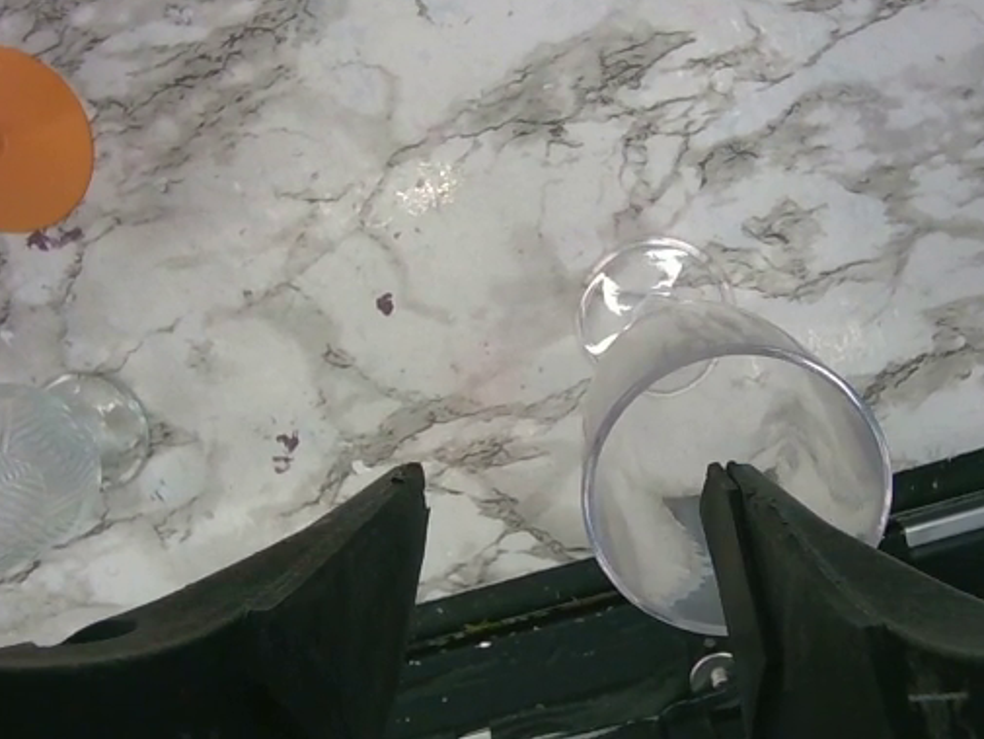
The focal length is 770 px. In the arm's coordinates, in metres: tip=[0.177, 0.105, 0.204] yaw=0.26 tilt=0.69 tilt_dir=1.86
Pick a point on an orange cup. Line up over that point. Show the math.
Orange cup: pixel (32, 127)
Going straight down, the gripper lands at: (600, 353)
Error right in the image: about -0.236 m
Error up in the image: about 0.101 m
Image right, in the arm's axes = (cos(yaw), sin(yaw)) = (cos(0.26), sin(0.26)) = (0.966, 0.257)
Image up, in the arm's axes = (-sin(yaw), cos(yaw)) = (-0.257, 0.966)
Move = error right * image right + error up * image up = -0.236 * (0.966, 0.257) + 0.101 * (-0.257, 0.966) = (-0.254, 0.037) m
Goal = tip + move = (0.177, 0.105) + (-0.254, 0.037) = (-0.077, 0.142) m
Length of the move = sqrt((-0.254)^2 + 0.037^2) = 0.257 m
Lined up already (within 0.02 m)? 0.257 >= 0.02, so no
